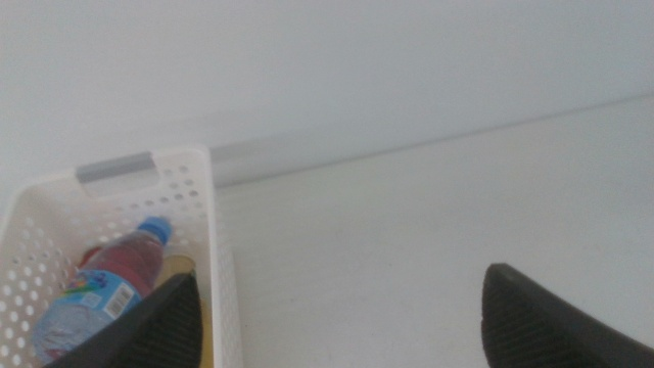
### Need depth of the point at (x=574, y=190) from the camera. Answer in a sentence.
The distance from the camera to the point at (x=574, y=190) is 538 millimetres.

### Could you tell me how far apart the point at (x=339, y=156) and the point at (x=398, y=198) really are? Answer in a sentence.
A string stretched from the point at (x=339, y=156) to the point at (x=398, y=198) would measure 110 millimetres.

### closest to cam between the point at (x=197, y=96) and the point at (x=339, y=156)? Answer in a sentence.
Of the two, the point at (x=197, y=96) and the point at (x=339, y=156), the one nearest the camera is the point at (x=197, y=96).

### what's the real distance the point at (x=197, y=96) to the point at (x=90, y=20)
Answer in a sentence.
The distance of the point at (x=197, y=96) from the point at (x=90, y=20) is about 125 millimetres.

### Work out how far the point at (x=574, y=190) is from the point at (x=267, y=276). Answer in a sentence.
Measured point to point, the point at (x=574, y=190) and the point at (x=267, y=276) are 364 millimetres apart.

### What depth would a depth sensor at the camera report for the point at (x=90, y=20)? Answer in a sentence.
Relative to the camera, the point at (x=90, y=20) sits at a depth of 425 millimetres.

### I need to know if the point at (x=267, y=276) is closer than 1200 millimetres to the camera. Yes or no?
Yes

### distance from camera to the point at (x=398, y=198)? Answer in a sentence.
As far as I can tell, the point at (x=398, y=198) is 555 millimetres from the camera.

